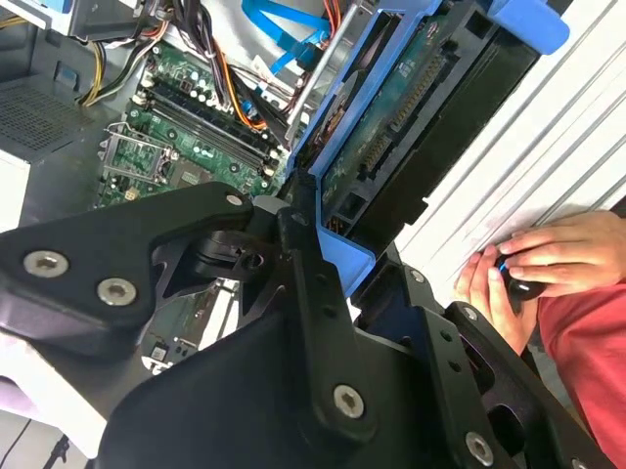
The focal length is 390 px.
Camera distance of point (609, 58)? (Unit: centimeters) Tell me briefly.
Looking through the camera, point (609, 58) is about 38.1 centimeters away.
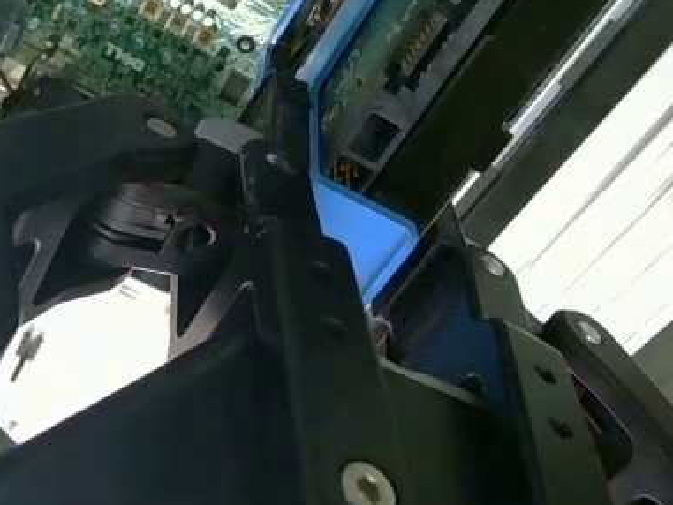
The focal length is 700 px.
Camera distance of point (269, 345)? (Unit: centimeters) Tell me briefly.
Looking through the camera, point (269, 345) is about 7.9 centimeters away.
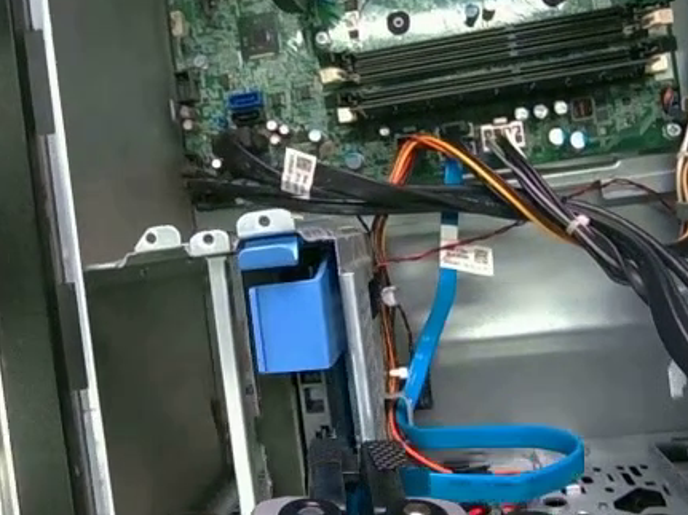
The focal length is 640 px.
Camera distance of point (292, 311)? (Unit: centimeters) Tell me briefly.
Looking through the camera, point (292, 311) is about 18.6 centimeters away.
